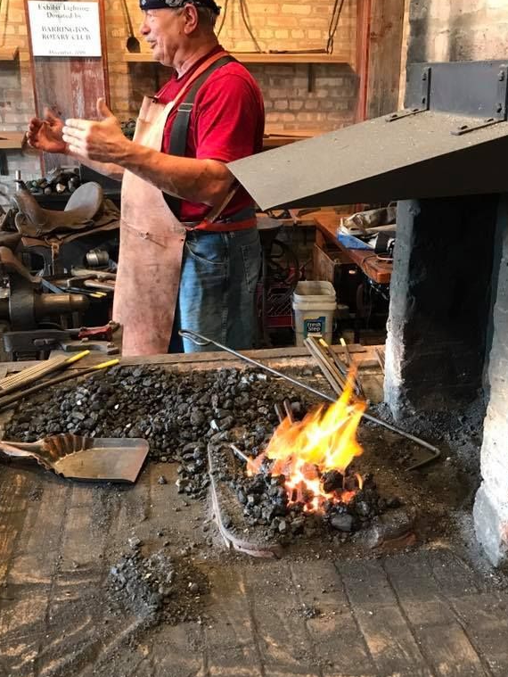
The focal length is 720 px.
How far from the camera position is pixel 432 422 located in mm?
2710

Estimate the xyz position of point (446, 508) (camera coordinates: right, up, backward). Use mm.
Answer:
(598, -527, -2246)

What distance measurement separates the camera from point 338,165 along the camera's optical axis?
6.16 ft

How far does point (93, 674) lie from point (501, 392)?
1265 mm

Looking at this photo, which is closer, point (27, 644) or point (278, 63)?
point (27, 644)

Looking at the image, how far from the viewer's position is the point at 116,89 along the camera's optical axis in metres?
7.02

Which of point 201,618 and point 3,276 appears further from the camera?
point 3,276

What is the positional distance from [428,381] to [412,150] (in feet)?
3.65

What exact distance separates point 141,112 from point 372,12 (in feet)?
14.3

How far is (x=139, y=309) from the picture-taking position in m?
3.46

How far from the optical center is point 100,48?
6.45 m

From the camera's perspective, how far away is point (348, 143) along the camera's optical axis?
6.81 feet

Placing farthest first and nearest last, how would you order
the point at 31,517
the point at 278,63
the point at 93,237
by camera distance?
the point at 278,63 → the point at 93,237 → the point at 31,517

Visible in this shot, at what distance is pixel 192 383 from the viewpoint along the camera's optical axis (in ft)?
9.41

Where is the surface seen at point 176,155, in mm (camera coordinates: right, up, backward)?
(-327, 767, -3032)

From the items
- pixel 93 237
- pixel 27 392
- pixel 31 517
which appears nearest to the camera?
pixel 31 517

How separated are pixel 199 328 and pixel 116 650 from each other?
5.89 ft

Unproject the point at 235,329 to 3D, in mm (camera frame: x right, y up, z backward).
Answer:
(-86, 42, -3393)

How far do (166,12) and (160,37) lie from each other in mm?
111

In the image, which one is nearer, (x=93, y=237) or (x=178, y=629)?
(x=178, y=629)

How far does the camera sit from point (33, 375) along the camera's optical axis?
9.52 feet

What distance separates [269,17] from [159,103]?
433 centimetres

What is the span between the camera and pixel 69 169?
20.1 feet
